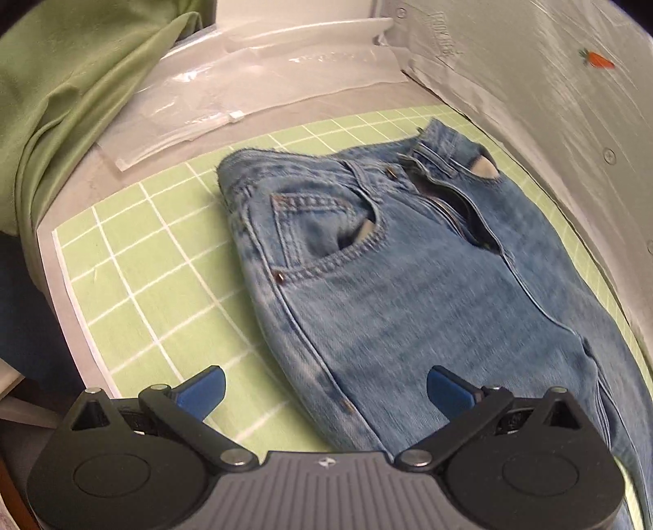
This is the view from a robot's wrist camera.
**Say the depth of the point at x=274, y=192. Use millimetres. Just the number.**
184

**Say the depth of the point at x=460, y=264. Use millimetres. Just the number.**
219

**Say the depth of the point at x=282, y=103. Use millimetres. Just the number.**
320

